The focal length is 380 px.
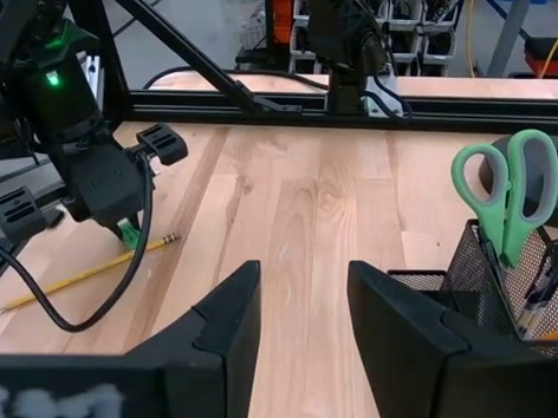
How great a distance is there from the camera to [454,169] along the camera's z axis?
283 mm

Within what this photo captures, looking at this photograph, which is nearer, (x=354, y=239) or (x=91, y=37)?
(x=91, y=37)

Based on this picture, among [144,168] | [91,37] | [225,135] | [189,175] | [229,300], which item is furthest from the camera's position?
[225,135]

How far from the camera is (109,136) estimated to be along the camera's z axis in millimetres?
320

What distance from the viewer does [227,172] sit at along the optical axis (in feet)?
1.661

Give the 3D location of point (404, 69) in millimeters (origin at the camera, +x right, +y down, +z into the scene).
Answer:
(679, -757, 2076)

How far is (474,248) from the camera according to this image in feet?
0.949

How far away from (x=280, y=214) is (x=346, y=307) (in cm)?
14.0

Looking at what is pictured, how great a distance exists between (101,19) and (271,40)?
2.063 metres

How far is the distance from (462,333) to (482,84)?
2.347 ft

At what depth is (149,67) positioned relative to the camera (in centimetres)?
259.7

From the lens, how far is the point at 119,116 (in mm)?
606

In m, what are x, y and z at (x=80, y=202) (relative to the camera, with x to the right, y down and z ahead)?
(-0.166, -0.005, 0.314)

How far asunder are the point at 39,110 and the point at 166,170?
0.241 metres

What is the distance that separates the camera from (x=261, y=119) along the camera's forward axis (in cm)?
58.5

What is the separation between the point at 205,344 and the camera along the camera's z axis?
0.060 meters

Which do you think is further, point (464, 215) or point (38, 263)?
point (464, 215)

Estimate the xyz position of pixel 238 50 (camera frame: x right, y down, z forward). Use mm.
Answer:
(-306, -1188, 2835)

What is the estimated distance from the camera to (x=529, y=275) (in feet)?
0.929

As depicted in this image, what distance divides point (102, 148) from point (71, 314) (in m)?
0.164

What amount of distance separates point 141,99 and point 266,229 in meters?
0.360

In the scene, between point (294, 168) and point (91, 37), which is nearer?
point (91, 37)

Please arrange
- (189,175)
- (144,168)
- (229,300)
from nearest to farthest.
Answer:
1. (229,300)
2. (144,168)
3. (189,175)
